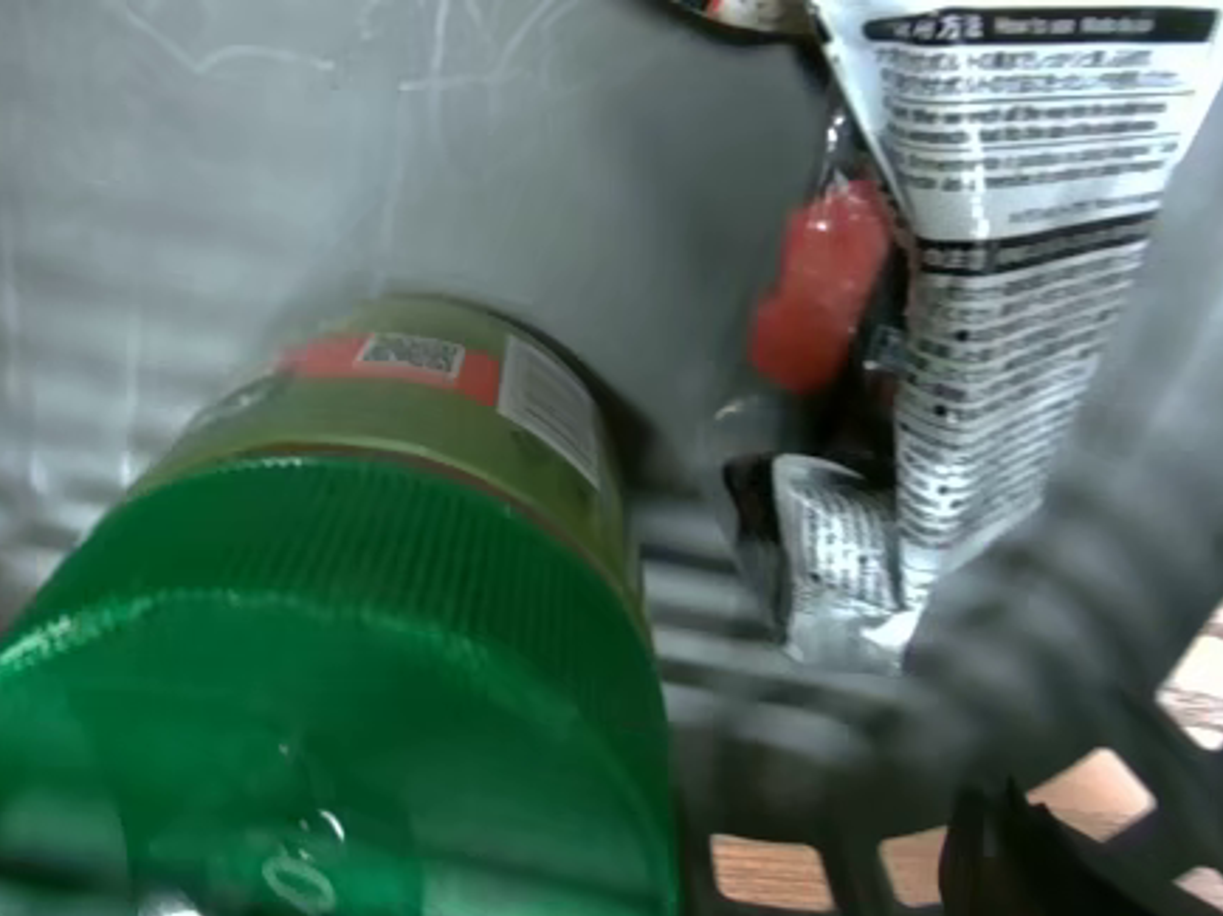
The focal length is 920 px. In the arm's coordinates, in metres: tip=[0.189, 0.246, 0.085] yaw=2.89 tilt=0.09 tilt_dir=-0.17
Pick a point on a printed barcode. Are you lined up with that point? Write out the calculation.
Printed barcode: at (395, 350)
Going straight down, the gripper lands at: (521, 537)
Error right in the image ≈ -0.013 m
Error up in the image ≈ 0.042 m
Image right, in the arm's axes = (cos(yaw), sin(yaw)) = (cos(2.89), sin(2.89)) = (-0.969, 0.249)
Image up, in the arm's axes = (-sin(yaw), cos(yaw)) = (-0.249, -0.969)
Move = error right × image right + error up × image up = -0.013 × (-0.969, 0.249) + 0.042 × (-0.249, -0.969) = (0.002, -0.044) m
New position = tip + move = (0.189, 0.246) + (0.002, -0.044) = (0.191, 0.202) m
Distance to move = √(0.002² + (-0.044)²) = 0.044 m
Lined up (within 0.02 m)? 0.044 ≥ 0.02, so no
